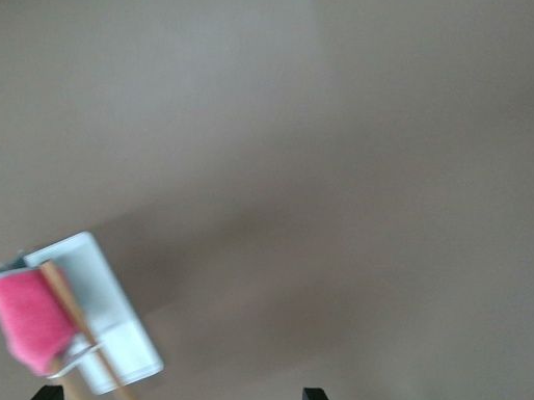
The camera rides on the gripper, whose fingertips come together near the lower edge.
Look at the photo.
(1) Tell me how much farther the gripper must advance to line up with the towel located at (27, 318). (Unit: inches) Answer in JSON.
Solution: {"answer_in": 10.2}
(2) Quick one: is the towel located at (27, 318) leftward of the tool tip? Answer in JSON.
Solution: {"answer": true}
